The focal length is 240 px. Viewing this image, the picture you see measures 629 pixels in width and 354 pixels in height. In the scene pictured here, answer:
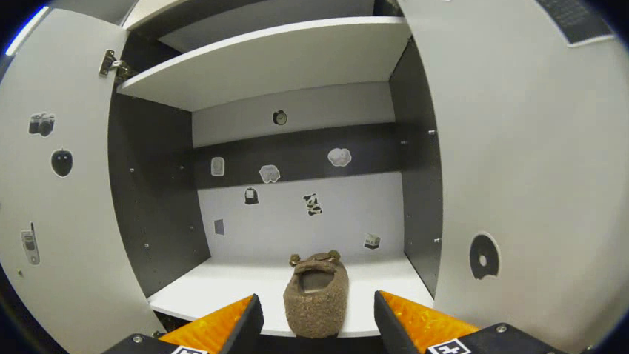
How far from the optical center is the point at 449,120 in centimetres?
18.0

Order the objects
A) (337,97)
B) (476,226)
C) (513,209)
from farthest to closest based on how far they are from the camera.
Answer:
(337,97) → (476,226) → (513,209)

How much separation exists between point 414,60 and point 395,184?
0.309m

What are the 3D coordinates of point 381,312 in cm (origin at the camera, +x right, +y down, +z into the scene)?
(4.2, 9.5, 12.0)

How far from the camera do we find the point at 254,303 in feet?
0.424

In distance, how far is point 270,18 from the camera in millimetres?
380

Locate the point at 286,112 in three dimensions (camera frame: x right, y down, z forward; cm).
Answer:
(-6.4, -16.6, 51.7)

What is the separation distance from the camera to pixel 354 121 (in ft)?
1.646

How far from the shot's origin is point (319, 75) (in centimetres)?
42.7

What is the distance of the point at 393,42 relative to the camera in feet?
0.949

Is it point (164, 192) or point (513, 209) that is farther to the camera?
point (164, 192)

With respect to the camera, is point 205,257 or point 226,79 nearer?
point 226,79

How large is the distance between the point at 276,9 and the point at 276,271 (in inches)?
24.64

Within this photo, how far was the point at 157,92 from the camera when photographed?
13.96 inches

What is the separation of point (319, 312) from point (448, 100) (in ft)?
0.900

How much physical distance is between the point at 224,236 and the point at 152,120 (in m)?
0.368

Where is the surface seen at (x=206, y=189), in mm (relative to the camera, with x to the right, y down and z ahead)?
(-275, 36, 553)

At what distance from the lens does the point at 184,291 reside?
36.8 centimetres

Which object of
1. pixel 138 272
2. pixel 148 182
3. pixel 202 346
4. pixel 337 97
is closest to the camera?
pixel 202 346

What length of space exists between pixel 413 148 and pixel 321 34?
0.834 ft

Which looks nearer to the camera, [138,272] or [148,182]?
[138,272]

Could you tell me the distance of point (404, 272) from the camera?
1.344 ft

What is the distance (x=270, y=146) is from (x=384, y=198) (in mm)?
290
